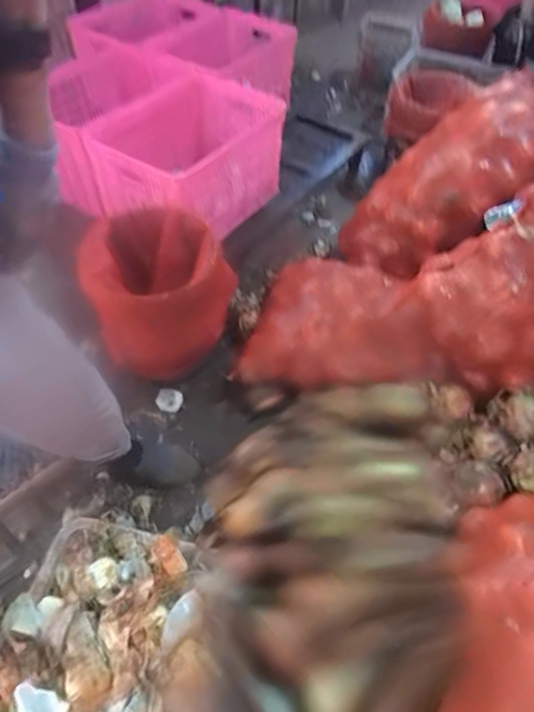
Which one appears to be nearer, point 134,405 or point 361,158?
point 134,405

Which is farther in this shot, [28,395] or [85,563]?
[85,563]

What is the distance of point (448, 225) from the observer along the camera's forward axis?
1.258m

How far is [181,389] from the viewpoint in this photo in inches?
47.10

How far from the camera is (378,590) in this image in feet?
2.763

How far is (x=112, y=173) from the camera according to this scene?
122.1cm

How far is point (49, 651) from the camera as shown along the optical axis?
0.621 metres

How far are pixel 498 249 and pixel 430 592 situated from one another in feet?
2.181

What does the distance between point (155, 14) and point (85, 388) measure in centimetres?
176.5

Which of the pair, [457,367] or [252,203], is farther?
[252,203]

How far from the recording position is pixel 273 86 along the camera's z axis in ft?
5.669

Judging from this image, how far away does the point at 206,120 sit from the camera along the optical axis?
1.539m

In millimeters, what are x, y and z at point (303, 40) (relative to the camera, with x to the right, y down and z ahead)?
(191, -1654, 2438)

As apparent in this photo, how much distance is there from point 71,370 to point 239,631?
44.6cm

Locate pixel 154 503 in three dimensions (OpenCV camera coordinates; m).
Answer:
(-0.251, 0.328, 1.038)

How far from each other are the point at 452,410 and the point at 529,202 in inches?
17.66

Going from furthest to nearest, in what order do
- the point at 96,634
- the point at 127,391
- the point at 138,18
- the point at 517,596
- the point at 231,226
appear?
the point at 138,18 → the point at 231,226 → the point at 127,391 → the point at 517,596 → the point at 96,634

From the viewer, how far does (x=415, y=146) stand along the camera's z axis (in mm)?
1503

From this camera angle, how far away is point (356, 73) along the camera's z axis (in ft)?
6.992

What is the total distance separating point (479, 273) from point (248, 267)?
2.460ft

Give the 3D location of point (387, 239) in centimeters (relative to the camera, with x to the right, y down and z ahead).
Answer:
(33.8, -32.6, 130.6)

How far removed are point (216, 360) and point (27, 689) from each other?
0.736 metres

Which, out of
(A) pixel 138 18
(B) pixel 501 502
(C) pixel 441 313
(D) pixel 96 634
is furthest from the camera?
(A) pixel 138 18
